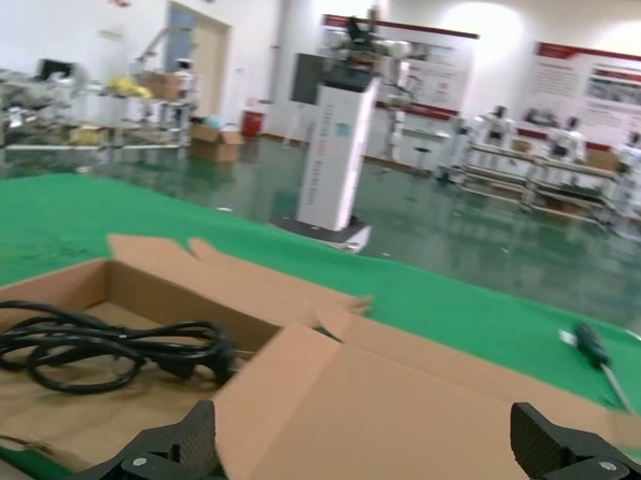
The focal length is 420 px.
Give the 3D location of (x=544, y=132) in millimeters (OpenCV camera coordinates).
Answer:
(3151, -1509, 5811)

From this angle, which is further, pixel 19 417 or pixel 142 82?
pixel 142 82

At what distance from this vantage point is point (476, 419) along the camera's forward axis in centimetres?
32.4

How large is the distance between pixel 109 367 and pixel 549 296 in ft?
10.629

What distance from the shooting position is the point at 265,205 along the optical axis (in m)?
3.942

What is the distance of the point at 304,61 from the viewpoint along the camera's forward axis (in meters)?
6.024

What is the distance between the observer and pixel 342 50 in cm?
257.4

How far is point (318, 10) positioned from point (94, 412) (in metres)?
7.207

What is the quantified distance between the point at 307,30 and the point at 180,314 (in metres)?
7.034

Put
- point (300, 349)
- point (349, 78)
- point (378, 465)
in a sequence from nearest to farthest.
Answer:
point (378, 465)
point (300, 349)
point (349, 78)

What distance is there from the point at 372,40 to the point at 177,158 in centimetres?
325.6

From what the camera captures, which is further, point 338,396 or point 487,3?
point 487,3

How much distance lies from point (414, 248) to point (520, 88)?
3775 millimetres

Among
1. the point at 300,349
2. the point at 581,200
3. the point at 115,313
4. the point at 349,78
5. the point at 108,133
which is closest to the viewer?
the point at 300,349

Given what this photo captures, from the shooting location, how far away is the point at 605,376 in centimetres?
52.5

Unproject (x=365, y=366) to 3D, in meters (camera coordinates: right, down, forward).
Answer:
(0.039, 0.108, 0.360)

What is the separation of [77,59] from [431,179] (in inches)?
188.46

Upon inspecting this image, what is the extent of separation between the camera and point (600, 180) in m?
5.447

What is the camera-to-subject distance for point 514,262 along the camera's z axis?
361.0 cm

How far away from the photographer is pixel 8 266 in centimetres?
52.5

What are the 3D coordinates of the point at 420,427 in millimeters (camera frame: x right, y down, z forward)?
(73, 138, 307)

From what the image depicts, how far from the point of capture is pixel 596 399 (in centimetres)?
47.5

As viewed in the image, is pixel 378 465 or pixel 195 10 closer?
pixel 378 465
